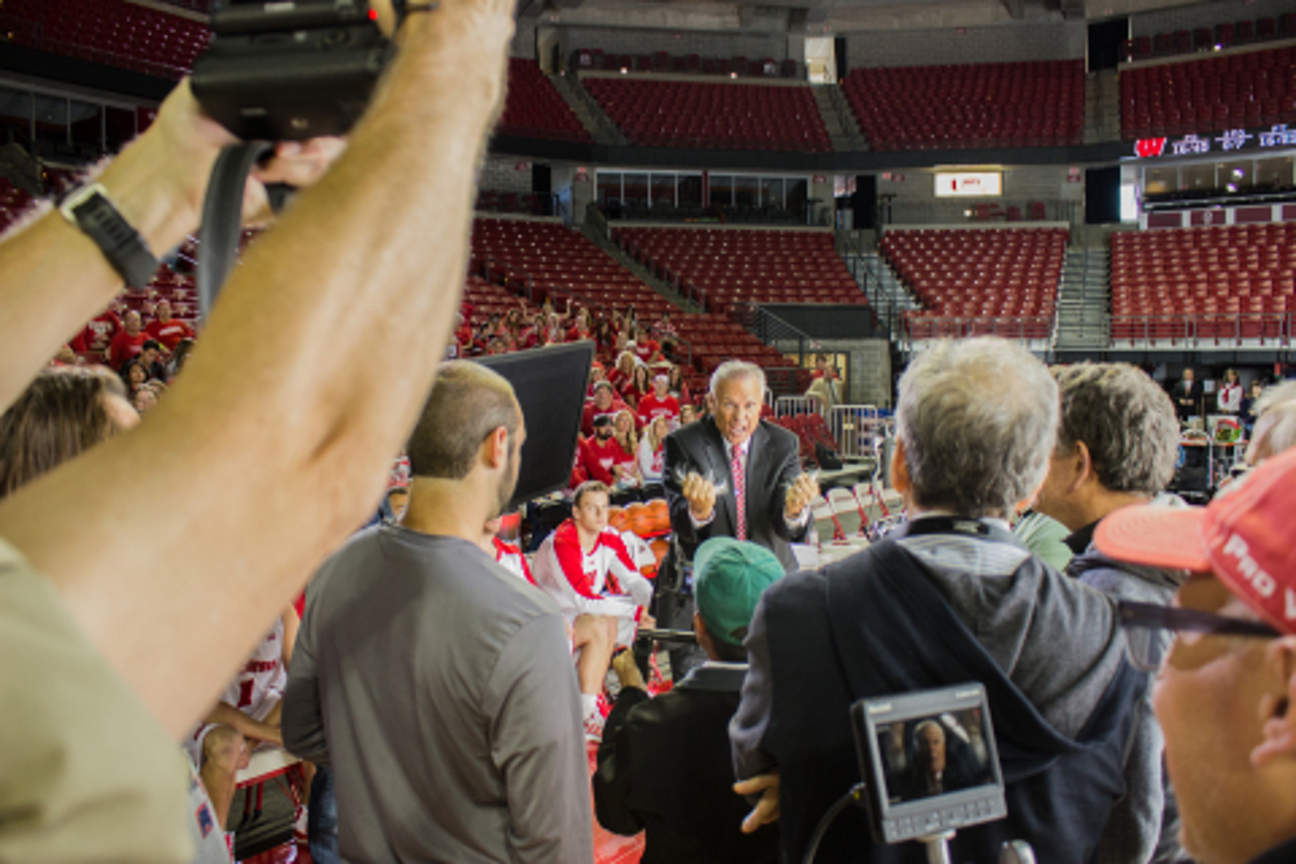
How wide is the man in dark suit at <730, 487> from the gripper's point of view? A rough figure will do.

~0.4 m

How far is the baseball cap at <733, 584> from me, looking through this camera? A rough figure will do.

~2.0 m

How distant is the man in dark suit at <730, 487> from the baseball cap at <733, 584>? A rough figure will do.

~1.4 m

